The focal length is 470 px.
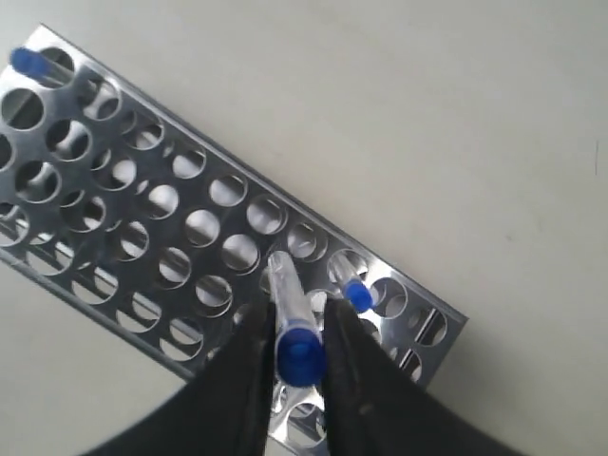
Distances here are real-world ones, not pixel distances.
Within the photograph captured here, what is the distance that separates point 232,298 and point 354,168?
14.6 centimetres

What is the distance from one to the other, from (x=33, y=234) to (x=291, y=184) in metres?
0.165

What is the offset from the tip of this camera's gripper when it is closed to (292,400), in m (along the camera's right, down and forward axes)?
(-0.005, 0.067, 0.123)

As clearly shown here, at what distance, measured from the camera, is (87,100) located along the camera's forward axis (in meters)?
0.243

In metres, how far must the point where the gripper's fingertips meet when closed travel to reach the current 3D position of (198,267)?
0.134

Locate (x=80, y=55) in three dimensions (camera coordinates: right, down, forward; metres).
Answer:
(-0.113, -0.078, 0.241)

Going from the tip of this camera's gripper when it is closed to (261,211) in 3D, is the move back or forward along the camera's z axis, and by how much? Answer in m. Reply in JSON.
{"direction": "forward", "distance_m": 0.128}

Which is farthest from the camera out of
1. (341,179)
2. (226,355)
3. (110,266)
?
(341,179)

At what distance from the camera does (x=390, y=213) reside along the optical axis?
344 mm

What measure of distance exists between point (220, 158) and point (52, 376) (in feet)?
0.628

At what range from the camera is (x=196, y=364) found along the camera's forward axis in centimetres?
24.0

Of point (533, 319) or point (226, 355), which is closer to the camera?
point (226, 355)

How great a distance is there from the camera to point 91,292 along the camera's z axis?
237mm

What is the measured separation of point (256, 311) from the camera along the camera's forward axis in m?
0.108

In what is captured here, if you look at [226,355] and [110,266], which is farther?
[110,266]

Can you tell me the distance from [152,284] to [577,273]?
30.6 cm

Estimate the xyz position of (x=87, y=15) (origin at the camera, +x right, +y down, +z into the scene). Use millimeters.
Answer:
(-148, -133, 325)

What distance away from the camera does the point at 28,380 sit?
1.003 ft

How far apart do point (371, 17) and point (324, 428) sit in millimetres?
282

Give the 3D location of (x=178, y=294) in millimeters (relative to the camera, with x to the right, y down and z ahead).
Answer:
(-64, 44, 242)

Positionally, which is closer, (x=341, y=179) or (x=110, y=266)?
(x=110, y=266)

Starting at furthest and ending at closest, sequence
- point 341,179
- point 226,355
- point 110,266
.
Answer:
point 341,179, point 110,266, point 226,355

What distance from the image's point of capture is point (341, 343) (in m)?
0.093

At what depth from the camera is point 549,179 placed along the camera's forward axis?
0.360m

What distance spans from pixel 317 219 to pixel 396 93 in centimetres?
15.0

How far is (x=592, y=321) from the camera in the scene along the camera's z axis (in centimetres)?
35.4

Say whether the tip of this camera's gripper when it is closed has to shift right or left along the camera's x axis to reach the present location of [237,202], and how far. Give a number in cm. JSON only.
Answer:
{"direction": "left", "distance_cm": 3.4}
